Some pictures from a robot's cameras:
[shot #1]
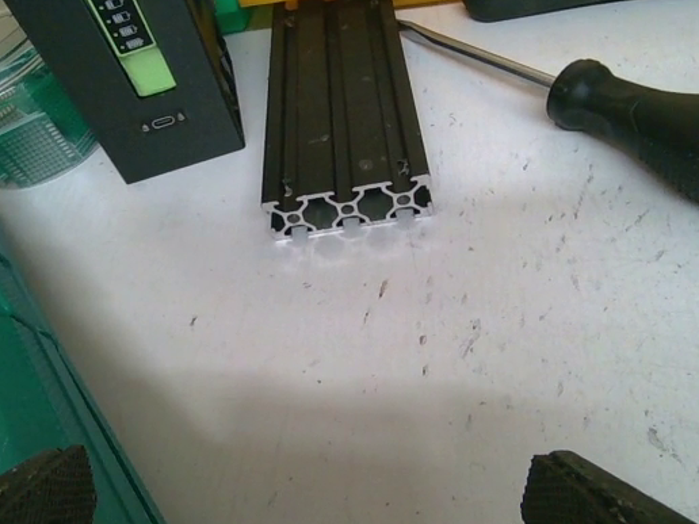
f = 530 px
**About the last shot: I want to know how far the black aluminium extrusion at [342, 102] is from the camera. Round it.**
21 cm

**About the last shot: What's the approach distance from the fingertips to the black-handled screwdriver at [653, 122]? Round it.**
10 cm

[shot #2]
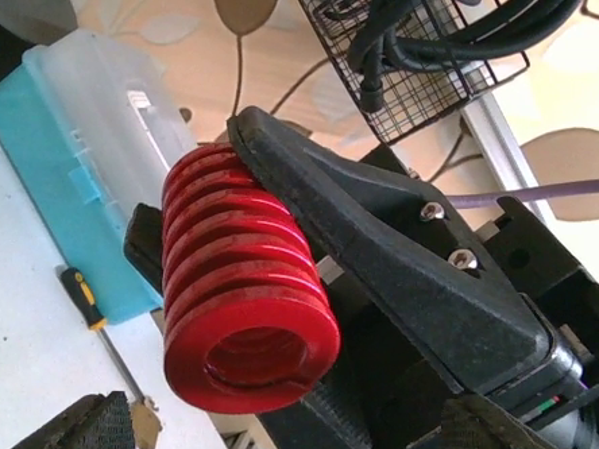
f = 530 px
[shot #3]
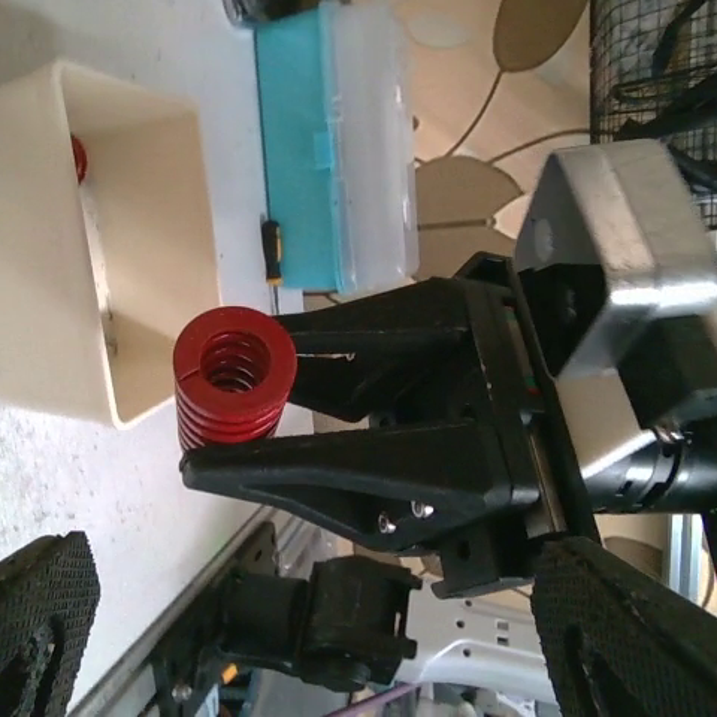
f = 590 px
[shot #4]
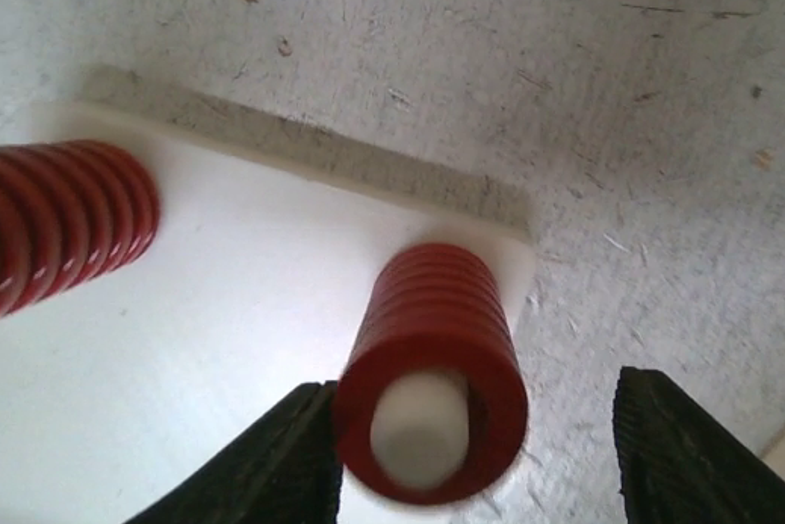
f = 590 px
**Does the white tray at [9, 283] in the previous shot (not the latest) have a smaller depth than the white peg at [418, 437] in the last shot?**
no

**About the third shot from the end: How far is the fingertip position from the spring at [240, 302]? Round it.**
3 cm

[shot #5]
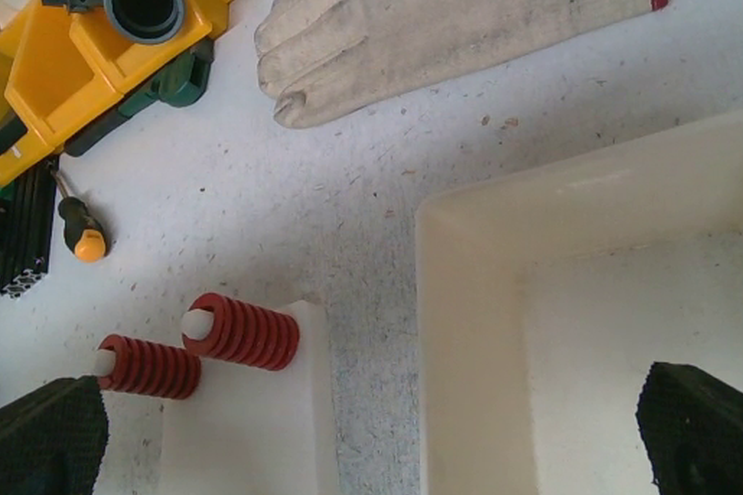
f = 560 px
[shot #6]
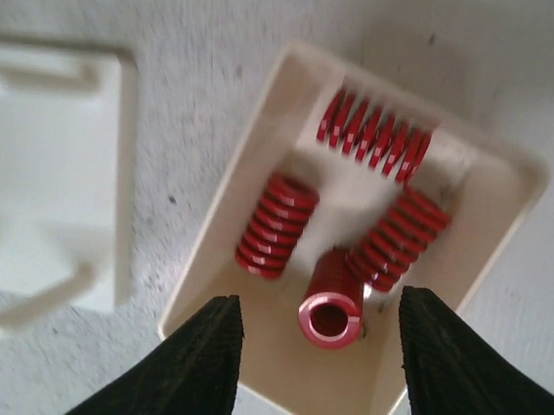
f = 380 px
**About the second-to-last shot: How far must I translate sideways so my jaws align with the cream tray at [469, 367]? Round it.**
right 4 cm

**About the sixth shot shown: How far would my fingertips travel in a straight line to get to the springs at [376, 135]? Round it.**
11 cm

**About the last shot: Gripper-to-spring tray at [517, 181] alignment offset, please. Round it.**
right 8 cm, up 0 cm

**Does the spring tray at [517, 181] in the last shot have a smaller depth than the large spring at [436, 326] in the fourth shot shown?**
no

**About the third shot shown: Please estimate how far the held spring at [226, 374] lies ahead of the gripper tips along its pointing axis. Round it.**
5 cm

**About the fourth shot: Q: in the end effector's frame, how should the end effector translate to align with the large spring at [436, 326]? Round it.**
left 1 cm, up 2 cm

